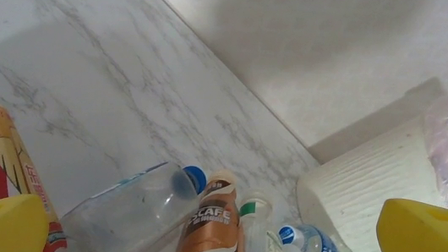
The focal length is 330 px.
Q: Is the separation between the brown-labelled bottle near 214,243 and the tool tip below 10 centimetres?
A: No
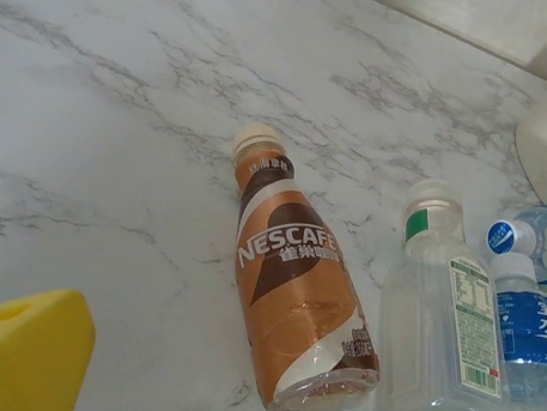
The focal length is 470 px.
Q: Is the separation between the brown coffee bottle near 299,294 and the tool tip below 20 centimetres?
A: Yes
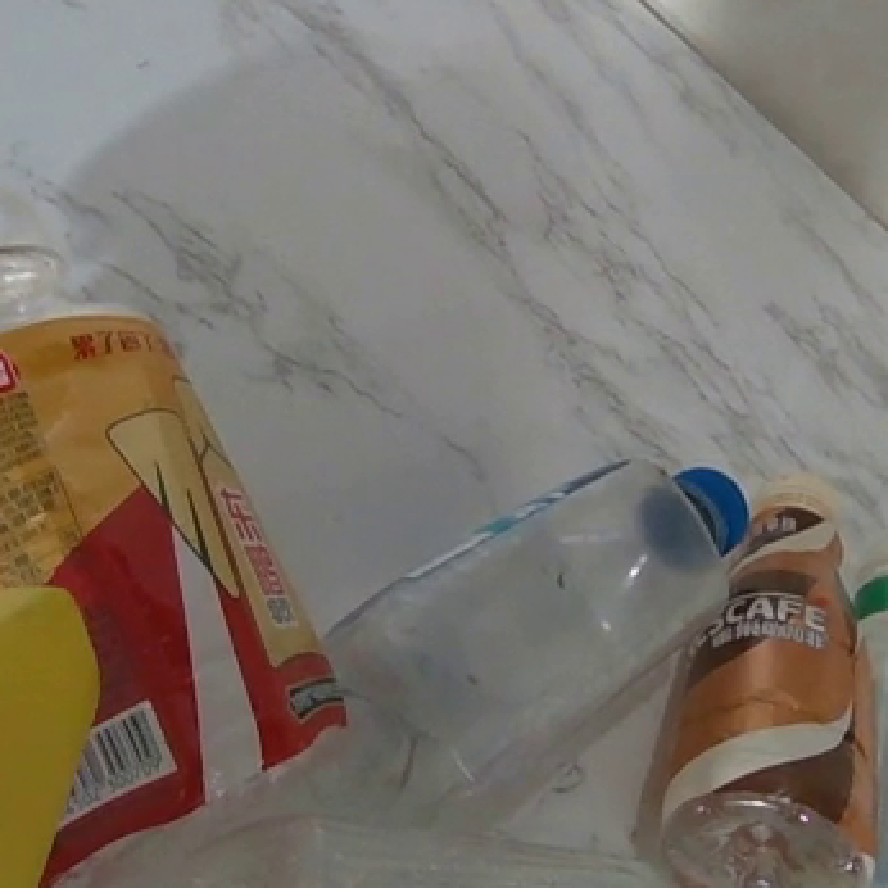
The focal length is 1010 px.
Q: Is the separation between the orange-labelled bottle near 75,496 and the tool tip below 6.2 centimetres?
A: No
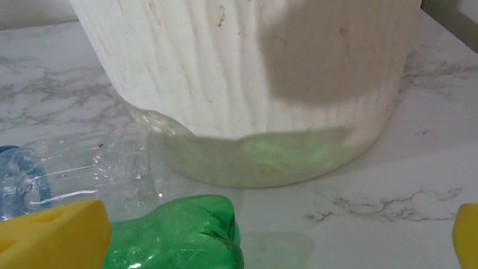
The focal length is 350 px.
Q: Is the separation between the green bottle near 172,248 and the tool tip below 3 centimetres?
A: No
